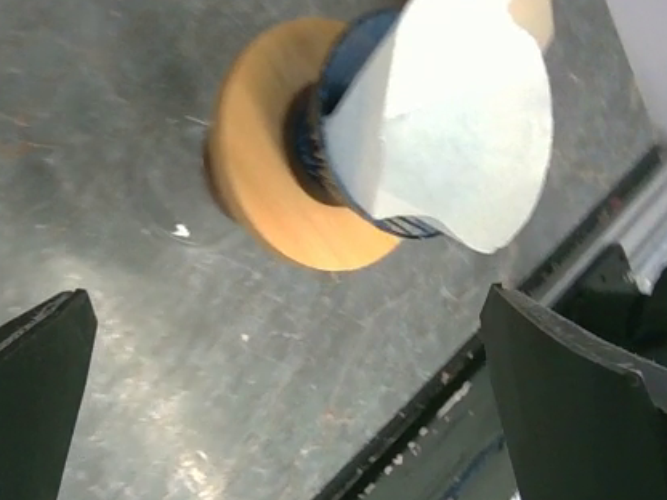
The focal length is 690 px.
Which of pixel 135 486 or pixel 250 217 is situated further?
pixel 135 486

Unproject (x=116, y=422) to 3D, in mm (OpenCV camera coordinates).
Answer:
(-128, 101, 404)

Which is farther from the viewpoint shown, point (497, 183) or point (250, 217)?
point (250, 217)

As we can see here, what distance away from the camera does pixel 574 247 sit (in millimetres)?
691

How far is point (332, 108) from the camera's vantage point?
25.6 centimetres

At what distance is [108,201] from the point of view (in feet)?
1.328

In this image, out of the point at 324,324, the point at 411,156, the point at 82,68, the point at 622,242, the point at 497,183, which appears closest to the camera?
the point at 411,156

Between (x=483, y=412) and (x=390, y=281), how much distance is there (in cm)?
14.7

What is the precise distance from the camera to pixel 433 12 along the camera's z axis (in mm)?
253

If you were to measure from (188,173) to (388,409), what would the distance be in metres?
0.236

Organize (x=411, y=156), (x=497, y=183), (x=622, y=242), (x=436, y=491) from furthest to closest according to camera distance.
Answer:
(x=622, y=242) > (x=436, y=491) > (x=497, y=183) > (x=411, y=156)

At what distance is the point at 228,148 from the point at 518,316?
0.620 ft

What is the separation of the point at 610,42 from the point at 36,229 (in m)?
0.632

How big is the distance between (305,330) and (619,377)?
400 millimetres

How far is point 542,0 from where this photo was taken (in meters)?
0.509

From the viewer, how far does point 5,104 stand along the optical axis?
370mm

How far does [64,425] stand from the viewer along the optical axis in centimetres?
12.9

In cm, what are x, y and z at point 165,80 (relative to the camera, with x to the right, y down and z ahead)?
(-10.7, -10.8, 43.0)

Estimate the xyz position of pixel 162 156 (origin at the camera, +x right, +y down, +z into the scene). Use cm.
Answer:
(-10.7, -5.9, 42.7)

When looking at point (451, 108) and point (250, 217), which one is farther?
point (250, 217)

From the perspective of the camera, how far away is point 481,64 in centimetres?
26.4

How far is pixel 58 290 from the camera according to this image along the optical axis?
0.385 metres

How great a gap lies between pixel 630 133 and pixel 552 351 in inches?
28.65
